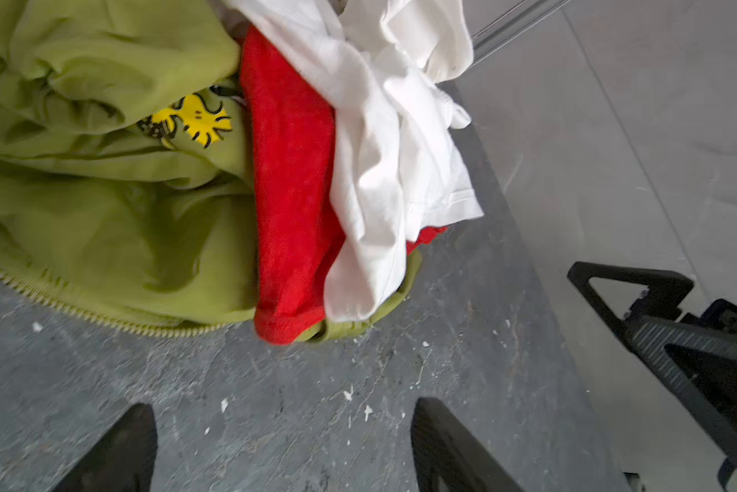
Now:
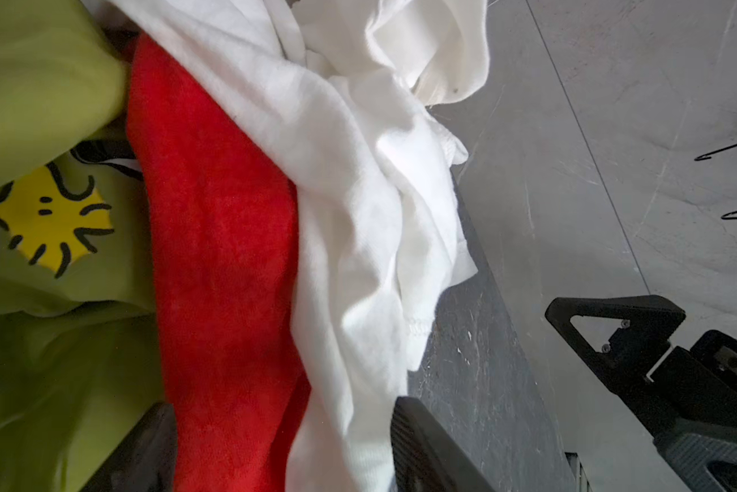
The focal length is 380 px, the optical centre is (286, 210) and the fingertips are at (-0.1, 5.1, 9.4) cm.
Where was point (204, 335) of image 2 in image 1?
[280, 186]
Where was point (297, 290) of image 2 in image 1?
[333, 167]
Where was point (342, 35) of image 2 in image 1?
[367, 27]
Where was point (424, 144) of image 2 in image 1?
[419, 91]
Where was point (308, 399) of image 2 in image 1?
[341, 247]
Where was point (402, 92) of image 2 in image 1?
[401, 55]
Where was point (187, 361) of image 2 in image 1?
[269, 198]
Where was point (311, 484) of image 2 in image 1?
[339, 291]
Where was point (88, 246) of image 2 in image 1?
[219, 136]
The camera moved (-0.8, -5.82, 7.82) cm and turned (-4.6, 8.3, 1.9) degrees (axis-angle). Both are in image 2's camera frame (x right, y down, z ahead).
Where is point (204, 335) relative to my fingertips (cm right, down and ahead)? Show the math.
Same point in image 1: (280, 186)
Lens distortion: small
Without the rotation = (280, 186) rotated by (4.6, -8.3, -1.9) degrees = (223, 156)
Shift in y = 156 - 335 = -179 px
Pixels from centre = 156 - 210 = -54 px
Depth = (focal length * move down - pixels from centre * move ahead) / shift = (380 * (-5.82) - (-54) * 7.82) / (-179) = (-2211.6 - (-422.28)) / (-179) = -1789.32 / (-179) = 10.0 cm
Right of the camera: about -2.2 cm
Down from the camera: about 3.1 cm
Offset = (right, down, depth) - fingertips = (-2.2, 3.1, 10.0) - (-0.1, 5.1, 9.4) = (-2.1, -2.0, 0.6) cm
Is that point where the fingertips would close? maybe
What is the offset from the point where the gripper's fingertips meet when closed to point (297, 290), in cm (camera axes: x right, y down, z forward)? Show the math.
Same point in image 1: (333, 167)
Lens distortion: small
Without the rotation = (333, 167) rotated by (4.6, -8.3, -1.9) degrees = (276, 135)
Shift in y = 135 - 290 = -155 px
Pixels from centre = 135 - 210 = -75 px
Depth = (focal length * move down - pixels from centre * move ahead) / shift = (380 * (-5.82) - (-75) * 7.82) / (-155) = (-2211.6 - (-586.5)) / (-155) = -1625.1 / (-155) = 10.5 cm
Right of the camera = (x - centre x) * depth / focal length = (297 - 286) * 10.5 / 380 = 0.3 cm
Down from the camera = (y - centre y) * depth / focal length = (290 - 210) * 10.5 / 380 = 2.2 cm
Offset = (right, down, depth) - fingertips = (0.3, 2.2, 10.5) - (-0.1, 5.1, 9.4) = (0.4, -2.9, 1.1) cm
Is that point where the fingertips would close? no
